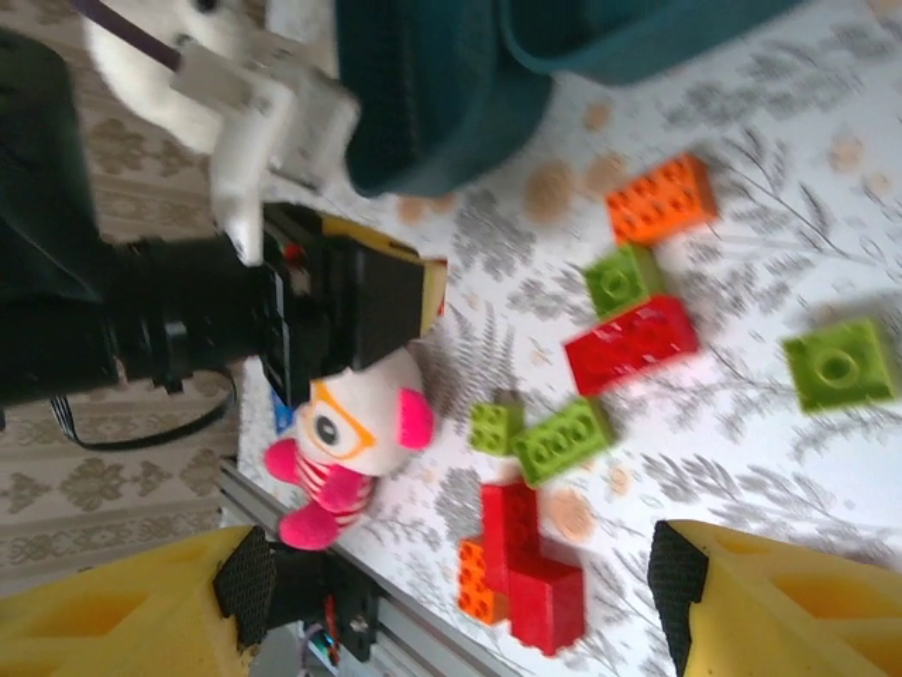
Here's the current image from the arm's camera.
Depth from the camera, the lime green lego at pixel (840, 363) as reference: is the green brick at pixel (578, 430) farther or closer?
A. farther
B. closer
A.
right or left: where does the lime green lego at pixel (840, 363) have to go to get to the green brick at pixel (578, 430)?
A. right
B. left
B.
